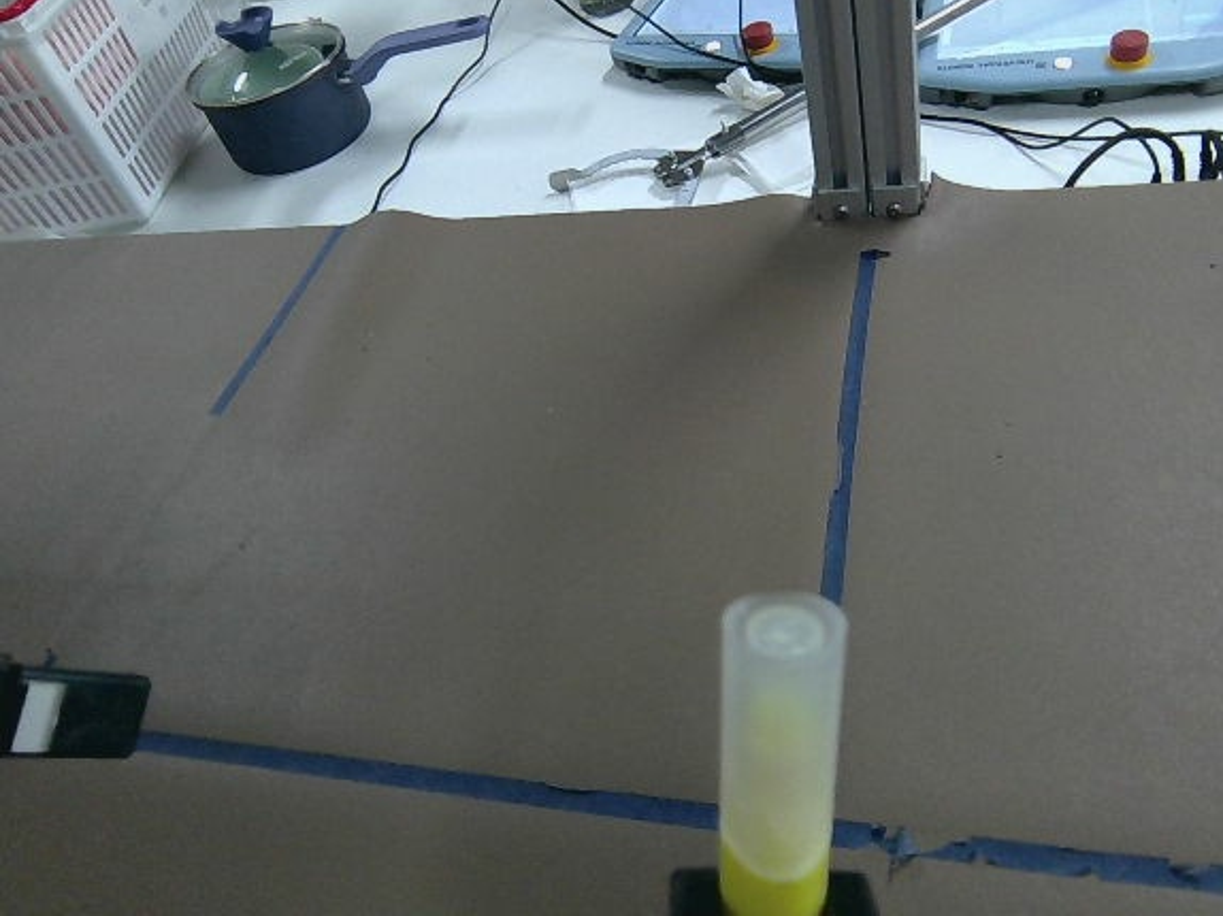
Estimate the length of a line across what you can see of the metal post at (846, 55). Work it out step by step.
Actual size ≈ 6.2 cm
Opposite edges: (802, 59), (916, 51)
Size in the image = √((916 − 802)² + (59 − 51)²) = 114 px
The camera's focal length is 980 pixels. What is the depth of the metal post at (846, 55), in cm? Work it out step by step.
Distance = focal length × actual size / size in the image = 980 × 6.2 / 114 = 53.3 cm
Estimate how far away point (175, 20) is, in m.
1.06
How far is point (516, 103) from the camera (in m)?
1.03
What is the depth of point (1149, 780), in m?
0.36
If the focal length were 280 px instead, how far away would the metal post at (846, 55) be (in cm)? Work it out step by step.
Distance = focal length × actual size / size in the image = 280 × 6.2 / 114 = 15.2 cm
